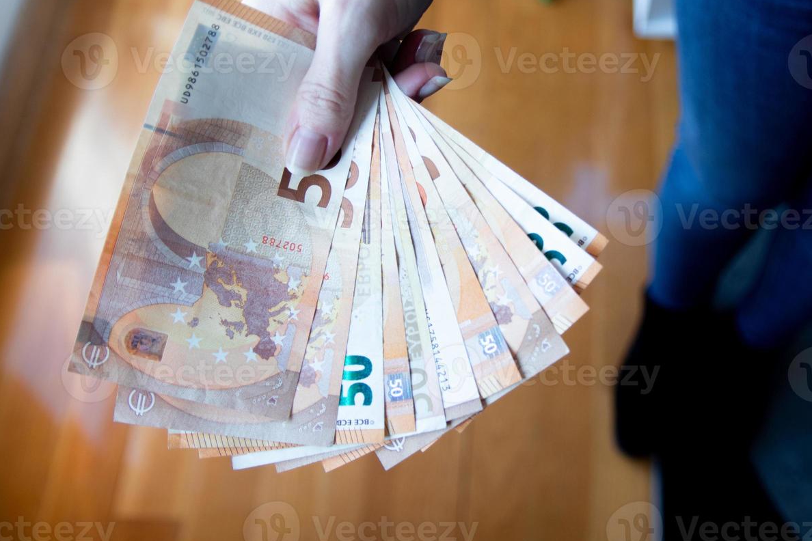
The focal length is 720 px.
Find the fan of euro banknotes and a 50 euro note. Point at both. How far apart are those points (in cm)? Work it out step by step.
Fan of euro banknotes: pixel (318, 266), depth ≈ 25.6 cm
50 euro note: pixel (215, 227), depth ≈ 24.9 cm
Offset in the image plane ≈ 3.7 cm
Depth offset = 25.6 - 24.9 = 0.7 cm
Distance = √(offset in the image plane² + depth offset²) = √(3.7² + 0.7²) = 3.8 cm
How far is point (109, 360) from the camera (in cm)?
24.0
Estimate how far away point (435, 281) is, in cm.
26.2
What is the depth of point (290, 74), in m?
0.255
